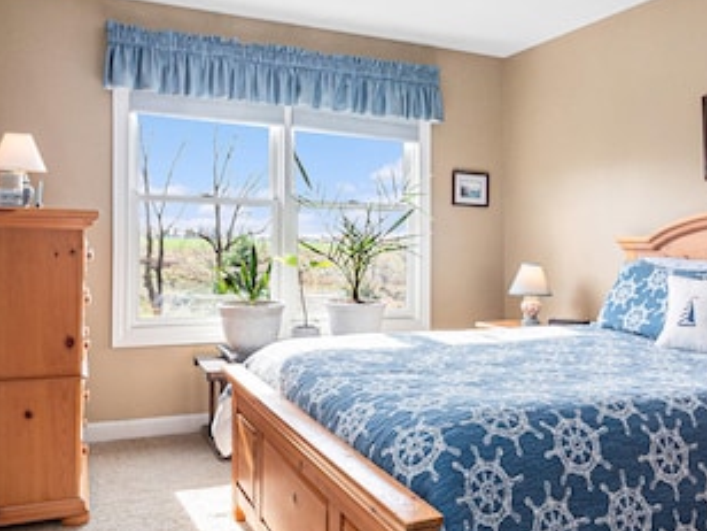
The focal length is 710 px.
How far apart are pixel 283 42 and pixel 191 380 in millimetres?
2206

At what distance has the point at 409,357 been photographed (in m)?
2.65

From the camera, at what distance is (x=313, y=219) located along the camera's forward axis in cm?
476

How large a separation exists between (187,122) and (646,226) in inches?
112

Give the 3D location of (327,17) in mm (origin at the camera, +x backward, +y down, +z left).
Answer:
(-4423, -1555, 155)

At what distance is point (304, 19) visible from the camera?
4482mm

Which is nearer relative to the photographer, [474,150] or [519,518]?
[519,518]

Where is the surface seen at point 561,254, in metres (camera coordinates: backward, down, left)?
(-4.69, -0.08, -1.40)

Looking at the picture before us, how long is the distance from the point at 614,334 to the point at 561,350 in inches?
24.9

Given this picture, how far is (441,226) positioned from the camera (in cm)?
509

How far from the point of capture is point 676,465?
1814 mm

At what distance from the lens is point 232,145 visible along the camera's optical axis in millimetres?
4582

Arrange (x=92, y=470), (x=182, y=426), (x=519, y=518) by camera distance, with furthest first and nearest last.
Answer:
(x=182, y=426), (x=92, y=470), (x=519, y=518)

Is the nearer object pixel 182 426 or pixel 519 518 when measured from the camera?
pixel 519 518

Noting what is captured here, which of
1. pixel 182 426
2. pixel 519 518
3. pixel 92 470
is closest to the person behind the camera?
pixel 519 518

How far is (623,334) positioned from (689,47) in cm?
164

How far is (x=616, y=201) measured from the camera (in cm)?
422

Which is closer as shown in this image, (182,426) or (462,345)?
(462,345)

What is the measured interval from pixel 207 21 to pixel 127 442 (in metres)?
2.56

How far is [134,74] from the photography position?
4.19 m

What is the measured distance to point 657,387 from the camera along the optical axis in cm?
205

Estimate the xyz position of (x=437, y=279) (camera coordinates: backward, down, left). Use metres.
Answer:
(-5.07, 0.09, -0.61)

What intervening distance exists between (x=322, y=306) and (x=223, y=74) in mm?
1615
